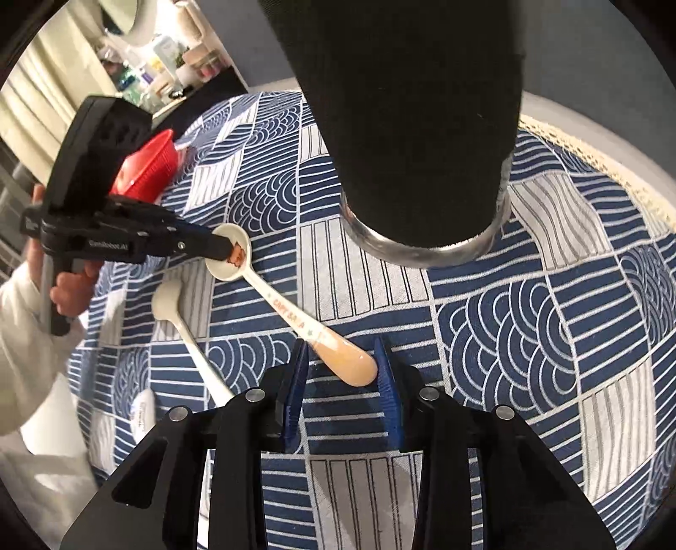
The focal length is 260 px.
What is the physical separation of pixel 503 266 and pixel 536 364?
5.6 centimetres

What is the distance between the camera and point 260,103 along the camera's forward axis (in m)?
0.325

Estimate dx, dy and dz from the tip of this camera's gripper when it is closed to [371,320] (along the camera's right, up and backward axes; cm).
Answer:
(1.7, 1.6, -0.6)

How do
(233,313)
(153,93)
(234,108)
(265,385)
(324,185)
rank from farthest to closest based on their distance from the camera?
(153,93) > (234,108) > (324,185) > (233,313) > (265,385)

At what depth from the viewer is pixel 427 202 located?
0.107 m

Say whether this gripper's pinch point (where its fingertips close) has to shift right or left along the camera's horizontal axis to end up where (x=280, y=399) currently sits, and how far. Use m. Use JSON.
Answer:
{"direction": "left", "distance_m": 0.020}

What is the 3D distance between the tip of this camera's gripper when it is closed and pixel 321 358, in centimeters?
1.0

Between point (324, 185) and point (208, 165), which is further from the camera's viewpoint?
point (208, 165)

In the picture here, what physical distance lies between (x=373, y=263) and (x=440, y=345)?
0.060 metres

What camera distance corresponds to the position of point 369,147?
0.091 m

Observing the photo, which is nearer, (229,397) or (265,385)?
(265,385)

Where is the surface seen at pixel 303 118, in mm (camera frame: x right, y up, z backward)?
(-39, 189, -258)

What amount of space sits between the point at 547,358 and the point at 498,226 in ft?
0.263

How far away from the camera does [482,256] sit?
0.129 meters

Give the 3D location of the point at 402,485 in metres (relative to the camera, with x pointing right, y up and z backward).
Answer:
(0.031, -0.097, -0.093)

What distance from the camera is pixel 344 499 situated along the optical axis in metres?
0.097

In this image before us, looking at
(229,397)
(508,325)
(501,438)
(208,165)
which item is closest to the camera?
(501,438)

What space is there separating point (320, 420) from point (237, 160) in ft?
0.888

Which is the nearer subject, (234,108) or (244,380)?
(244,380)

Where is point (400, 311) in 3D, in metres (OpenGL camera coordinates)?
(0.033, -0.015, -0.132)

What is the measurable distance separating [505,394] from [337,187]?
0.173 meters

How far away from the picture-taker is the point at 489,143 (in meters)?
0.078

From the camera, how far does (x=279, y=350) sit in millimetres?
143

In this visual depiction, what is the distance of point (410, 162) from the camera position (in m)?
0.090

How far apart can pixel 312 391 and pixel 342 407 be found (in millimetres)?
18

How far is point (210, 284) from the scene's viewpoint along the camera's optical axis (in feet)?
0.604

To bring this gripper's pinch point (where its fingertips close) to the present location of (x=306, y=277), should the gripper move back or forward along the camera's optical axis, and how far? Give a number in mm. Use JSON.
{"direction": "forward", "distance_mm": 30}
